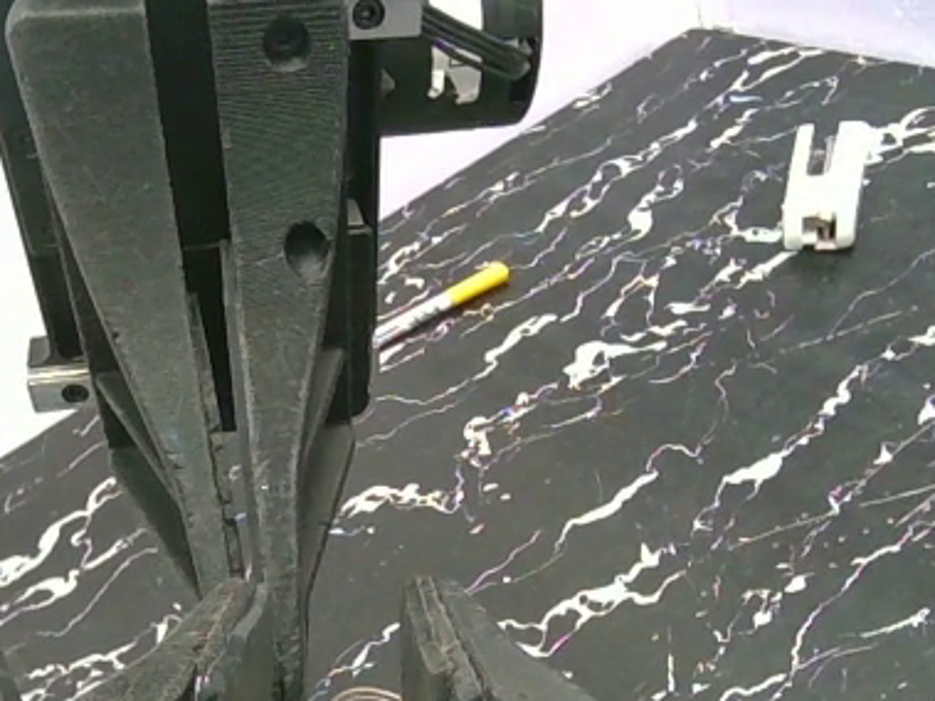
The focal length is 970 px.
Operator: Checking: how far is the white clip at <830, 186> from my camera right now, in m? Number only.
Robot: 0.540
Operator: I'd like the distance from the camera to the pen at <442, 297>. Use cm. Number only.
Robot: 61.8
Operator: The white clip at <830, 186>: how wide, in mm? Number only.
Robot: 38
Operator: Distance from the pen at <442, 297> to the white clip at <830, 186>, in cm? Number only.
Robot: 23.0
